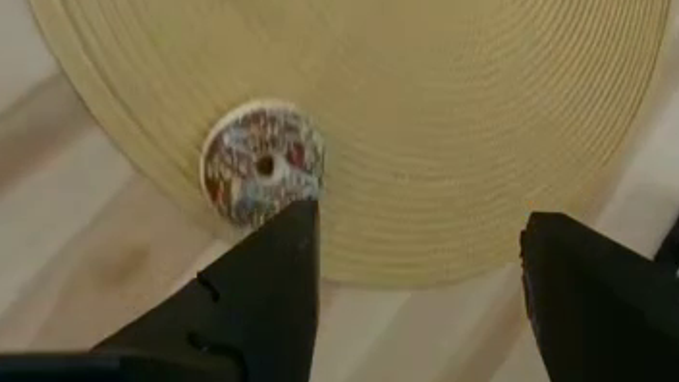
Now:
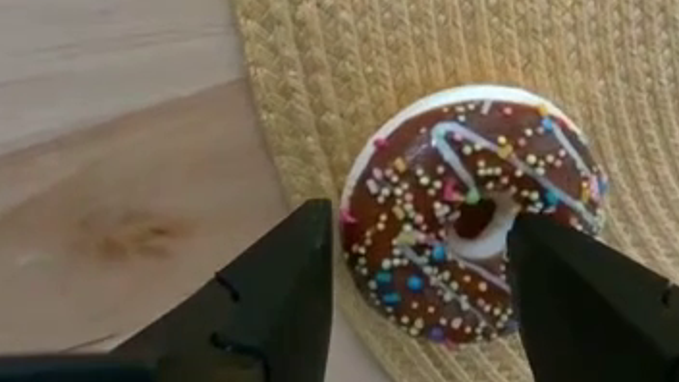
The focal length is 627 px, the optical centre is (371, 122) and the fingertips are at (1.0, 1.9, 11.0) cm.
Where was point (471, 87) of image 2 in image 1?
[231, 119]
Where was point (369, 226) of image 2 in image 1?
[221, 197]
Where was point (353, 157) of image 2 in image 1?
[198, 169]
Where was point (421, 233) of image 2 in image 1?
[240, 182]
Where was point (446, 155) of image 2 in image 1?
[233, 146]
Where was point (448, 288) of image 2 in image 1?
[269, 204]
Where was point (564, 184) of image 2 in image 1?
[291, 133]
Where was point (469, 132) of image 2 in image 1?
[238, 131]
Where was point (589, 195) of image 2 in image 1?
[303, 134]
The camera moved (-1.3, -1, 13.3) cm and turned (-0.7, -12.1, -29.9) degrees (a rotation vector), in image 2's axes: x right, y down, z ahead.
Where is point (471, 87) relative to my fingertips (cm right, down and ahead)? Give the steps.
Match in image 1: (231, 119)
Lens distortion: small
Corrected for the turn = (231, 119) rotated by (0.7, 12.1, 29.9) degrees = (381, 77)
Disparity in x = 381 − 471 = -90 px
Pixels from centre = 381 − 371 = 10 px
Depth = (focal length × move right − pixels from centre × move ahead) / disparity = (627 × (-1.3) − 10 × 13.3) / (-90) = (-815.1 − 133) / (-90) = -948.1 / (-90) = 10.5 cm
Right of the camera = (x − centre x) × depth / focal length = (471 − 371) × 10.5 / 627 = 1.7 cm
Down from the camera = (y − centre y) × depth / focal length = (87 − 122) × 10.5 / 627 = -0.6 cm
Offset = (right, down, depth) − fingertips = (1.7, -0.6, 10.5) − (1.0, 1.9, 11.0) = (0.7, -2.5, -0.5) cm
Between the fingers? no
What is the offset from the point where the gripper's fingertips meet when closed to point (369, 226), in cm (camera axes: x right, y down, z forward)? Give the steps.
Match in image 1: (221, 197)
Lens distortion: small
Corrected for the turn = (221, 197) rotated by (0.7, 12.1, 29.9) degrees = (336, 138)
Disparity in y = 138 − 226 = -88 px
Pixels from centre = 138 − 122 = 16 px
Depth = (focal length × move down − pixels from centre × move ahead) / disparity = (627 × (-1) − 16 × 13.3) / (-88) = (-627 − 212.8) / (-88) = -839.8 / (-88) = 9.5 cm
Right of the camera = (x − centre x) × depth / focal length = (369 − 371) × 9.5 / 627 = 0.0 cm
Down from the camera = (y − centre y) × depth / focal length = (226 − 122) × 9.5 / 627 = 1.6 cm
Offset = (right, down, depth) − fingertips = (0.0, 1.6, 9.5) − (1.0, 1.9, 11.0) = (-1.0, -0.3, -1.5) cm
Between the fingers? yes
